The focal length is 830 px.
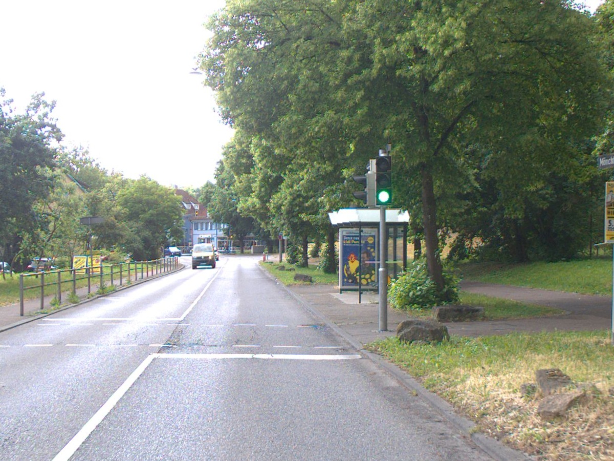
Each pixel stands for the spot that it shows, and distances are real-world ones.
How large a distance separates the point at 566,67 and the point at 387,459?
17.2 m

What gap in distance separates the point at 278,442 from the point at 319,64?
13819 mm

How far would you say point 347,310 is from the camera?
22.3 meters

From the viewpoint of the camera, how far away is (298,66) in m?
18.6

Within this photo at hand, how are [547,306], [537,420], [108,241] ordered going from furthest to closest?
[108,241] > [547,306] > [537,420]

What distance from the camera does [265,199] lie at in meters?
44.7

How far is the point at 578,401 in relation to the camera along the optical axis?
261 inches

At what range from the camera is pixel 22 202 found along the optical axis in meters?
29.0

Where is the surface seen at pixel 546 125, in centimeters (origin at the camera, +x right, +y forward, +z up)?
(620, 2187, 259)

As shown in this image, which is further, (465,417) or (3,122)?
(3,122)

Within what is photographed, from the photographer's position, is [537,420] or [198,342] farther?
[198,342]

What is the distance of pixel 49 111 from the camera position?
101 feet

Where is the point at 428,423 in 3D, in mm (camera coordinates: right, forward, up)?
(1110, 7623, -1687)

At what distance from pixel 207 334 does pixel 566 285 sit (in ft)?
54.7

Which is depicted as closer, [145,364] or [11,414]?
[11,414]

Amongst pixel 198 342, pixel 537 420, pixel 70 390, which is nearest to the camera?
pixel 537 420

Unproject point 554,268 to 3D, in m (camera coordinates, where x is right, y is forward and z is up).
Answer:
(9.84, 33.44, -1.43)

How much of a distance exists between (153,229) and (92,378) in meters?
64.3

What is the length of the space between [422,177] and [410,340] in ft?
26.4

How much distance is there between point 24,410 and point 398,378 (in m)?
4.57

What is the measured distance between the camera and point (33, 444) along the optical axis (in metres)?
6.65

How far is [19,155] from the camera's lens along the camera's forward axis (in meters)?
28.6

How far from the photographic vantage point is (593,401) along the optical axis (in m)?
6.58
